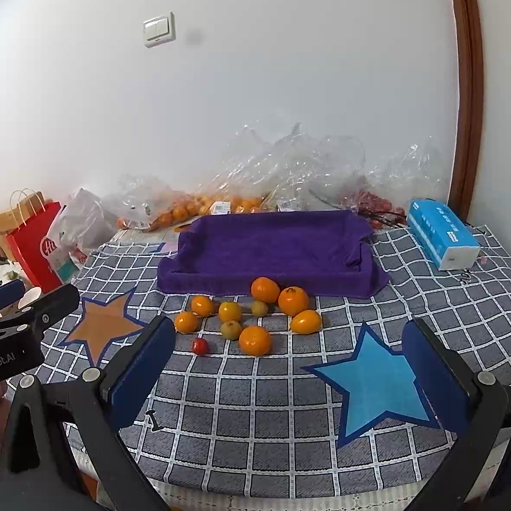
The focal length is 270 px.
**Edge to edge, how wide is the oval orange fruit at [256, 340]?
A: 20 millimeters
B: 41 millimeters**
B

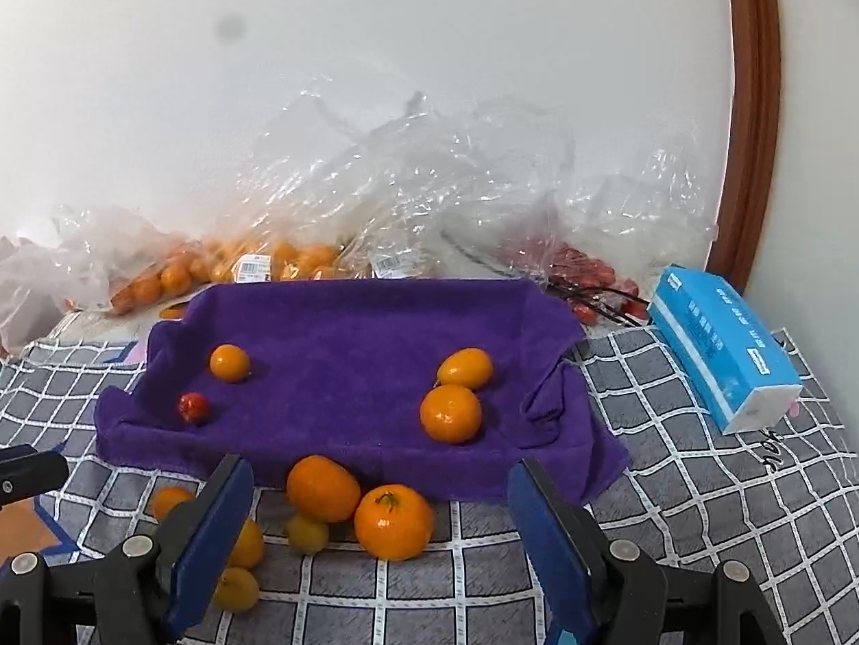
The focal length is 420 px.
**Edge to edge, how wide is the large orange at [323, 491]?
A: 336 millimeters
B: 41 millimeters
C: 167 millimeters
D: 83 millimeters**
B

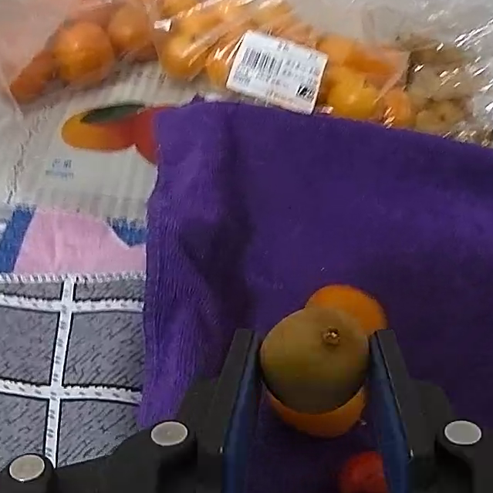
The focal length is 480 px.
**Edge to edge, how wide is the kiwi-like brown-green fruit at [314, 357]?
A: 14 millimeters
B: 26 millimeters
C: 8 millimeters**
B

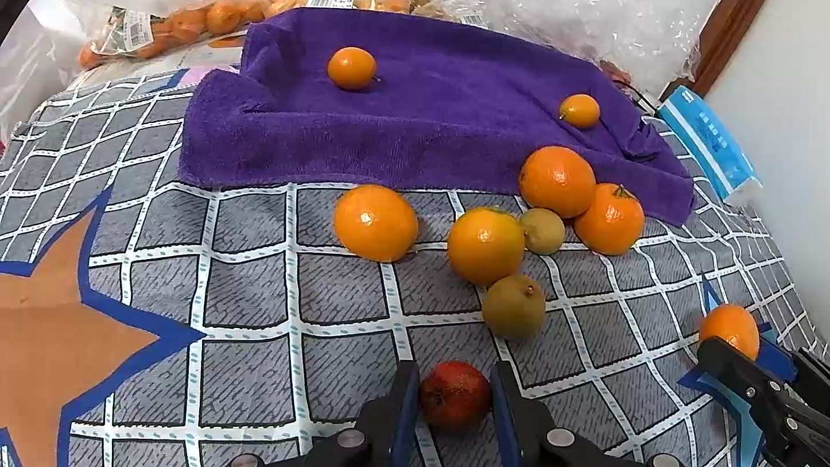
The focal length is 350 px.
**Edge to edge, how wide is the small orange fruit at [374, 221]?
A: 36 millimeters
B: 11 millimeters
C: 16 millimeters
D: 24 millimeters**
A

